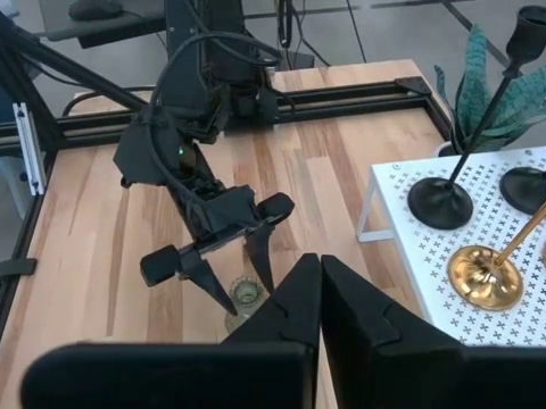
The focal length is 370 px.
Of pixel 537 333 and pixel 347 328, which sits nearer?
pixel 347 328

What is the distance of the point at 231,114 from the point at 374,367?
696 mm

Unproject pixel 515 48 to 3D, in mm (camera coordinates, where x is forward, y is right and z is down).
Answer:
(254, 172, -111)

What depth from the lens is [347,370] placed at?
2.81 inches

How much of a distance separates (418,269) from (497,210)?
0.126m

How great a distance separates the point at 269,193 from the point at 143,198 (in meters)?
0.208

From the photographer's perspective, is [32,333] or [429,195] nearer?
[429,195]

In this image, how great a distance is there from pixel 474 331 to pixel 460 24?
299.5 centimetres

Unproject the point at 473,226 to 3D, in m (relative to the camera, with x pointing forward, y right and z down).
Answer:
(0.380, 0.212, 0.023)

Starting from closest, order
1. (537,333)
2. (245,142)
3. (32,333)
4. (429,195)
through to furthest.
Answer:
(537,333) < (429,195) < (32,333) < (245,142)

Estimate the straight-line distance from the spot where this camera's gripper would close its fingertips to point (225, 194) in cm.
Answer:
27.6

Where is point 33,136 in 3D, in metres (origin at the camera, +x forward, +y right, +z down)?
(0.634, -0.405, -0.115)

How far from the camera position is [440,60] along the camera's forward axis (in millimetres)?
2366

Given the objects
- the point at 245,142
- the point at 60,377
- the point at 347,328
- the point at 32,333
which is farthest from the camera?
the point at 245,142

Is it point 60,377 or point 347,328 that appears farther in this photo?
point 347,328

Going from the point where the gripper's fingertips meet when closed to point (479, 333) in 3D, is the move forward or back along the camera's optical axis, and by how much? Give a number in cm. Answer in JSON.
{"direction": "forward", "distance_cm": 20.2}

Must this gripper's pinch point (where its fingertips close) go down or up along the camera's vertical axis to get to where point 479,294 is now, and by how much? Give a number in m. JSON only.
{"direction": "down", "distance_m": 0.063}

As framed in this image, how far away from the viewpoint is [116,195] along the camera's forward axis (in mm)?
625

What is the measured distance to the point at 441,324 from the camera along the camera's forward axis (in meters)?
0.316

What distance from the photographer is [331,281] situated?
3.26 inches

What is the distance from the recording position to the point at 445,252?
361 millimetres

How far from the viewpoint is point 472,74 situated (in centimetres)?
48.5

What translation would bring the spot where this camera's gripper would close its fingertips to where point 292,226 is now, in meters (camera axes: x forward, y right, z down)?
(0.468, 0.018, 0.016)

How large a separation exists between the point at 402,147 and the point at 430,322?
0.425 m

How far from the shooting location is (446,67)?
7.605ft

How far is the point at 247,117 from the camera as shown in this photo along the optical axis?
2.332 feet

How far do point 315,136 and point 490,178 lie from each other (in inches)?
13.59
